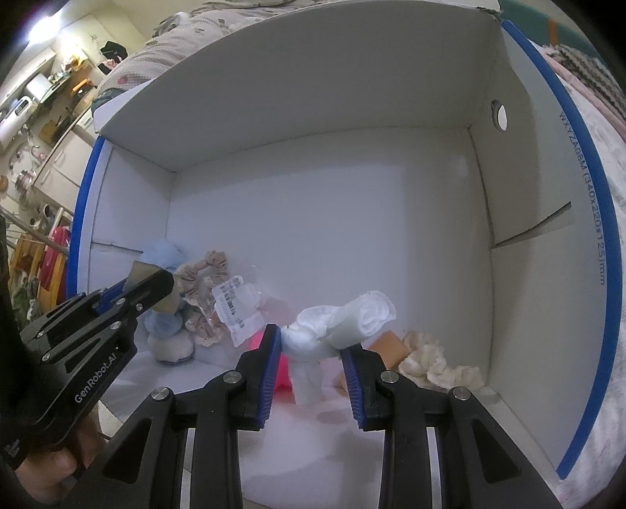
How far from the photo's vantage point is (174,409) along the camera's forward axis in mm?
61

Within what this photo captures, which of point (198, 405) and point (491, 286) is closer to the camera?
point (198, 405)

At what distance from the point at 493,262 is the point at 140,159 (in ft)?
1.144

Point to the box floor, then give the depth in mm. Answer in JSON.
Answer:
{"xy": [333, 219], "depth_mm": 182}

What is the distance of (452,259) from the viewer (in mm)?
152

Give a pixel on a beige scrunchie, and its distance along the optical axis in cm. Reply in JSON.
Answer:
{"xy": [204, 269], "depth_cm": 19.3}

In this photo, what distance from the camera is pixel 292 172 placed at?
196 mm

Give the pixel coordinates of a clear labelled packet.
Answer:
(238, 309)

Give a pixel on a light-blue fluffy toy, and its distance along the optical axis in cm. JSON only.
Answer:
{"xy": [164, 325], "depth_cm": 18.1}

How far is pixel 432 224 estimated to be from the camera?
0.518ft

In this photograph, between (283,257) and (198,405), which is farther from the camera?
(283,257)

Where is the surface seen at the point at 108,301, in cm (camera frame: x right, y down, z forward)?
(-13.9, 2.0, 12.0)

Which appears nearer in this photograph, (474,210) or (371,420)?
(371,420)

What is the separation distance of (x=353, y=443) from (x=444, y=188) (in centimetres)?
18.0

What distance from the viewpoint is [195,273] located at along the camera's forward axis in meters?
0.191

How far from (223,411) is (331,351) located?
63 mm

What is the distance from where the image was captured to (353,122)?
173 millimetres

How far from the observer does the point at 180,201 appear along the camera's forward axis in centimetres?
24.0

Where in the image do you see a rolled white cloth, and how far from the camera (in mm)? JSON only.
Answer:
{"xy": [344, 320], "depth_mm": 99}

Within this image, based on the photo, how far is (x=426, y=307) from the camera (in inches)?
6.11

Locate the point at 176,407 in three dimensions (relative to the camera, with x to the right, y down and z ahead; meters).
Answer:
(-0.046, 0.046, 0.063)

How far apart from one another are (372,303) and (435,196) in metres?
0.117
